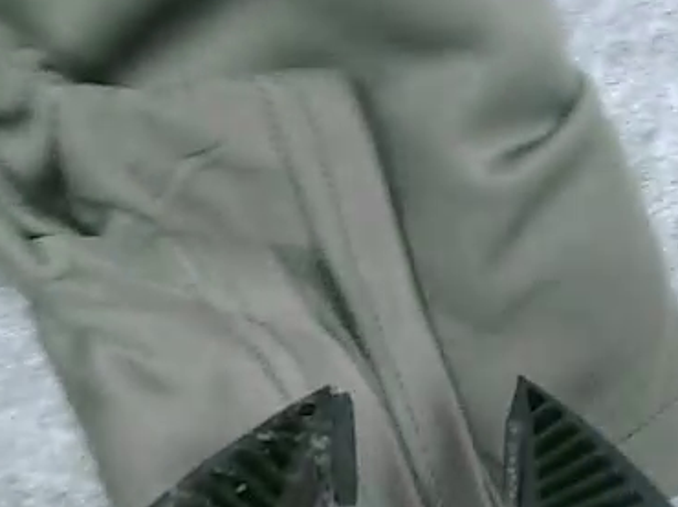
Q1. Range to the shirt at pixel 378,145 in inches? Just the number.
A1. 6.1

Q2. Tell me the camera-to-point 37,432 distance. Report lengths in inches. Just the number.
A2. 7.5

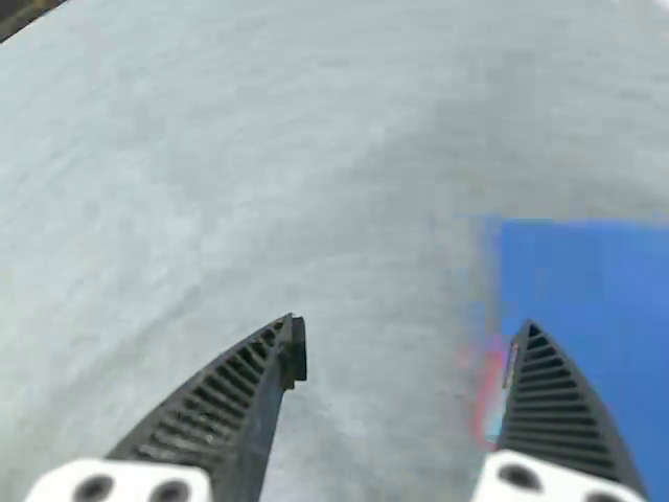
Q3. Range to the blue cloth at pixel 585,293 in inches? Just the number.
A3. 11.5

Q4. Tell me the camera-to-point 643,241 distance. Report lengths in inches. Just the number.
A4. 11.5

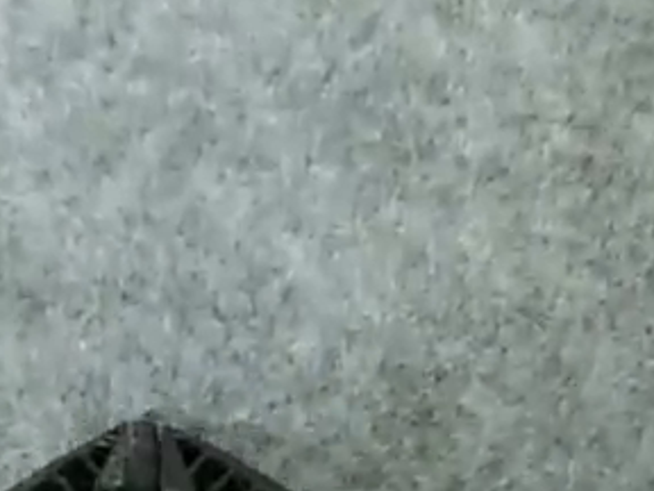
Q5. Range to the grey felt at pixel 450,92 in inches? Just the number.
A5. 4.8

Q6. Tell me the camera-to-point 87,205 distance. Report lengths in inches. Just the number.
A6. 4.6

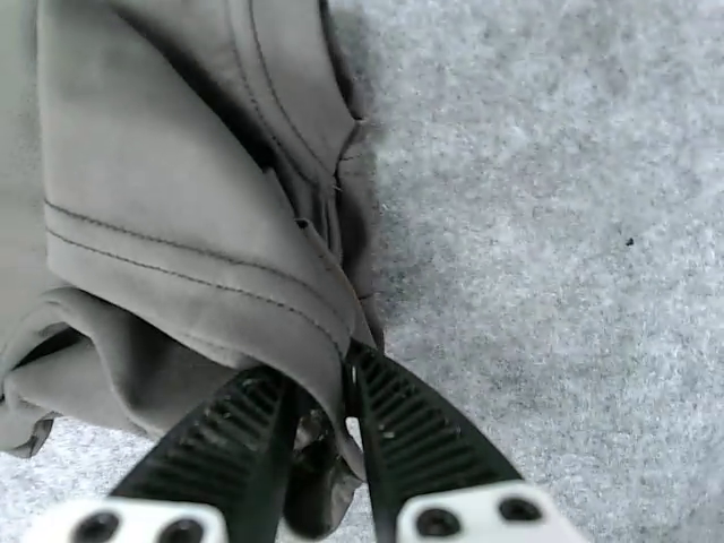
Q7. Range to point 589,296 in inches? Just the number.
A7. 8.1

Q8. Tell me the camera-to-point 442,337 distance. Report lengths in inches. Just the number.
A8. 8.3

